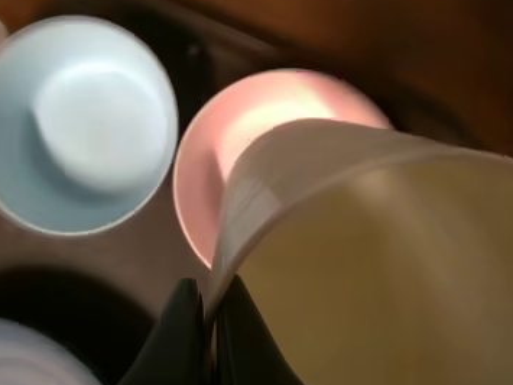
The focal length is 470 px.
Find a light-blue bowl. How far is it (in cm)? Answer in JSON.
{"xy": [70, 139], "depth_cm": 30.6}
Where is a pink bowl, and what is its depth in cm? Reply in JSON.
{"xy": [276, 97], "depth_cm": 26.5}
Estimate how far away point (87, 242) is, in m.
0.302
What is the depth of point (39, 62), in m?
0.289
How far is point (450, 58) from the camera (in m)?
0.291
